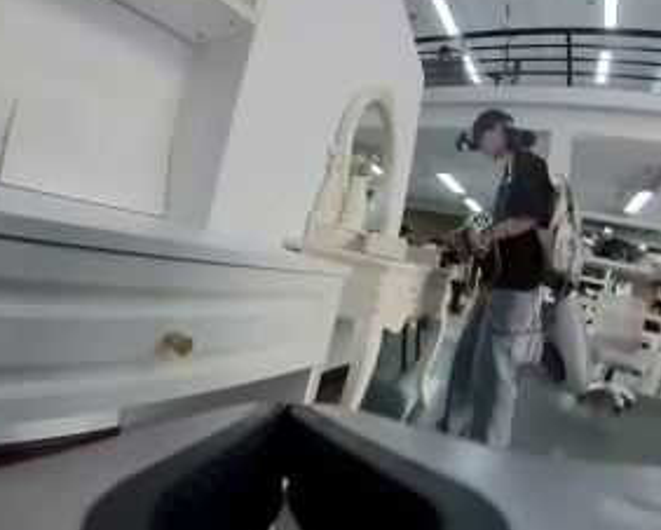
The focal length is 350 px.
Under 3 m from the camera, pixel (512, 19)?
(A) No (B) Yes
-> (A)
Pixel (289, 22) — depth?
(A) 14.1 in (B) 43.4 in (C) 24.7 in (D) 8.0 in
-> (B)
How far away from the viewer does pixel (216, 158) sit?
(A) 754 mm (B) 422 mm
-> (A)
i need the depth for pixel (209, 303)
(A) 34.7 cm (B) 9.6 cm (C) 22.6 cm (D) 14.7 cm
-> (A)
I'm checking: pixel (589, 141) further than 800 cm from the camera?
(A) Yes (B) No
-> (B)
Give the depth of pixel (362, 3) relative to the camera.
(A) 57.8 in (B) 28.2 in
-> (A)
